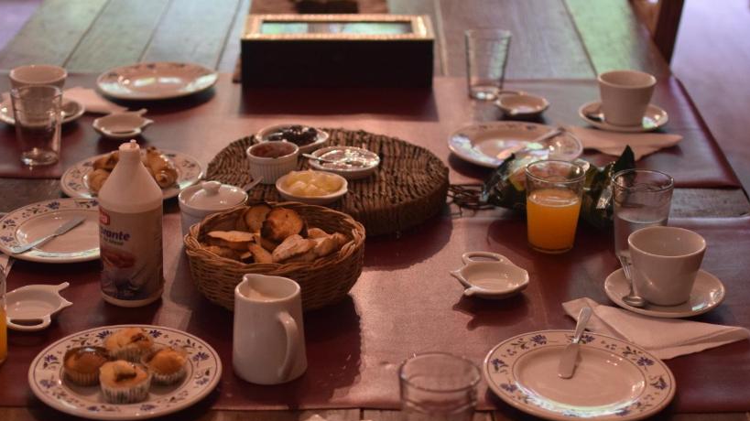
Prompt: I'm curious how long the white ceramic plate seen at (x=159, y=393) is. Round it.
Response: 20 centimeters

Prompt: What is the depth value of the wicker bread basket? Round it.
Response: 182 centimeters

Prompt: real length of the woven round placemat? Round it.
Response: 32 centimeters

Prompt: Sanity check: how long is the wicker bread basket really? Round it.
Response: 20 centimeters

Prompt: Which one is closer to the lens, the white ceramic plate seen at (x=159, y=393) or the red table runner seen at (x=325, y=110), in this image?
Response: the white ceramic plate

